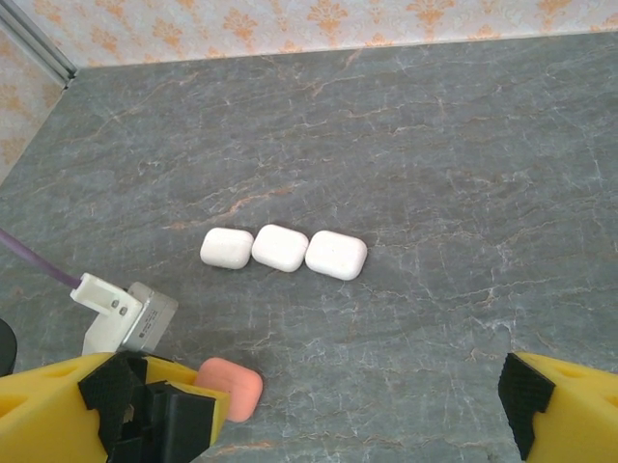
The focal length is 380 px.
A grasp on the white cases requires a jaw opening of about six centimetres.
The segment joining the pink case seen at (233, 388) and the white cases seen at (281, 248) has a length of fourteen centimetres.
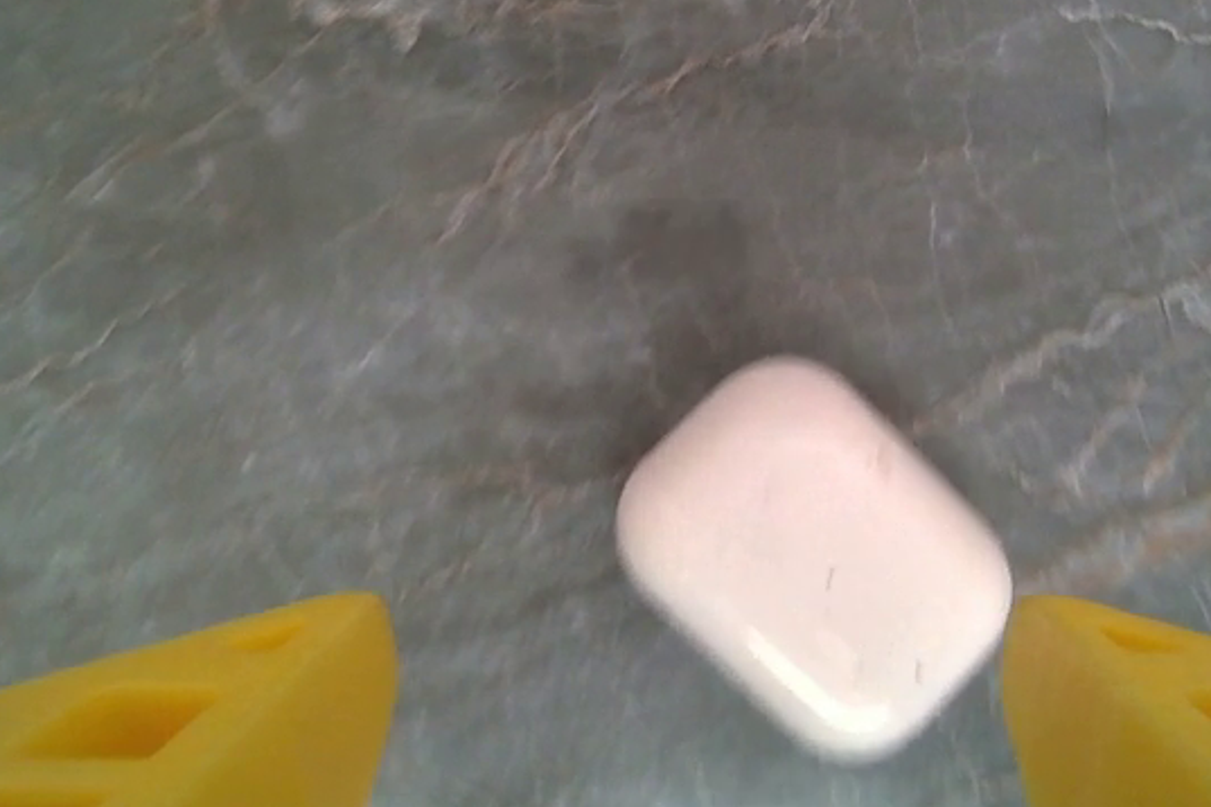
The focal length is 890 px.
A grasp on the lone case requires a jaw opening of about six centimetres.
